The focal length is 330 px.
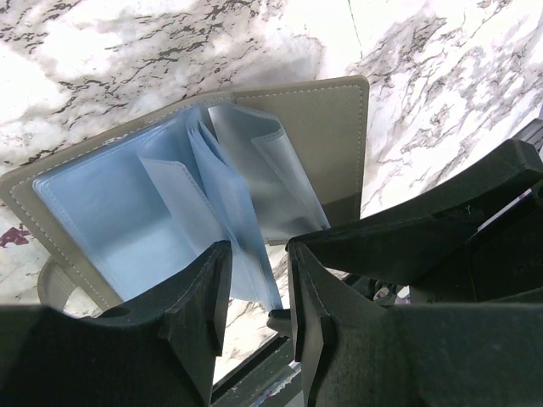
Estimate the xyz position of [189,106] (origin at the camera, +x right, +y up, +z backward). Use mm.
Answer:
(-38, 46, -149)

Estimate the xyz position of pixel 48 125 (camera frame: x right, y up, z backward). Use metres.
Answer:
(-0.083, 0.030, -0.121)

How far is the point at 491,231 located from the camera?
0.493 ft

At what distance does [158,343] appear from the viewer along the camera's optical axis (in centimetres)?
6.2

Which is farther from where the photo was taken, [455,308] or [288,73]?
[288,73]

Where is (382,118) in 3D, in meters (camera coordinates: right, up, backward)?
(0.081, 0.067, -0.248)

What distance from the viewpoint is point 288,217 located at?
0.187 metres

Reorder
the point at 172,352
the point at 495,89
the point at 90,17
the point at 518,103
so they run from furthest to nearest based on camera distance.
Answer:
the point at 518,103, the point at 495,89, the point at 90,17, the point at 172,352

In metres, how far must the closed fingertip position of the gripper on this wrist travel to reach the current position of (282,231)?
0.050

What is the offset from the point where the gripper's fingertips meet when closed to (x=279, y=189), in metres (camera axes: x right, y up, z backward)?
(0.009, 0.028, -0.024)

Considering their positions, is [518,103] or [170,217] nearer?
[170,217]

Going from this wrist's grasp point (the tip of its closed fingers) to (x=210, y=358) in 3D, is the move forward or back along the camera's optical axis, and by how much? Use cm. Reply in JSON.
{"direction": "back", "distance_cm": 3.7}

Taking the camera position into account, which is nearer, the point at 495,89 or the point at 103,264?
the point at 103,264

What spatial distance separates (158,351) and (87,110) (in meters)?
0.104

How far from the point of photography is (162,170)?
14.5cm

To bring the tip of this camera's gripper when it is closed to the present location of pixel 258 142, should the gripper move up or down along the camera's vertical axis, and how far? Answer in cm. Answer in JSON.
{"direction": "up", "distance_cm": 4.9}

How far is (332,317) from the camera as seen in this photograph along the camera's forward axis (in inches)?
2.63

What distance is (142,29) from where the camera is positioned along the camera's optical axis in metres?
0.125

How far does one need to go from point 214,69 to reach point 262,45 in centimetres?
2.8

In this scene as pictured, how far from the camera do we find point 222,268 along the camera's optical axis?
13.2 cm

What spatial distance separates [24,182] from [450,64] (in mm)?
301

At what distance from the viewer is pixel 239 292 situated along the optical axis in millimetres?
179

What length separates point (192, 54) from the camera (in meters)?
0.141

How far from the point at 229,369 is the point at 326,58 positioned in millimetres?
253

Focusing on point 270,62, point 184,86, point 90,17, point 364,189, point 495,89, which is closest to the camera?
point 90,17

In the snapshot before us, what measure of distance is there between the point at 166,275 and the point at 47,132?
0.097m

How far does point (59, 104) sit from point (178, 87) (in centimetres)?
4.6
